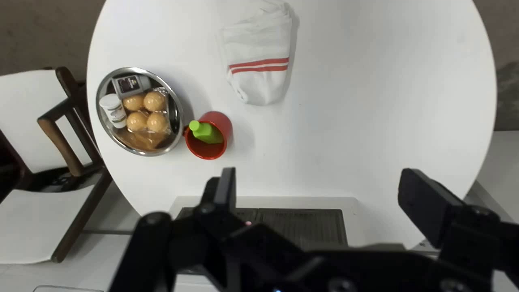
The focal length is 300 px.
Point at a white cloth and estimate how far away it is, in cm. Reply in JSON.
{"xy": [259, 61], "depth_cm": 58.8}
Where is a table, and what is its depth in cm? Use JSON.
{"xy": [385, 101], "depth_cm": 61.1}
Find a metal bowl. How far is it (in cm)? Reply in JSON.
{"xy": [140, 147], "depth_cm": 68.1}
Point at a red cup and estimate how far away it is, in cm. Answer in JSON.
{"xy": [207, 151], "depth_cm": 65.8}
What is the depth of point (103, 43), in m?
0.661
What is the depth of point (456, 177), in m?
0.655
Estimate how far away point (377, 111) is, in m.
0.622
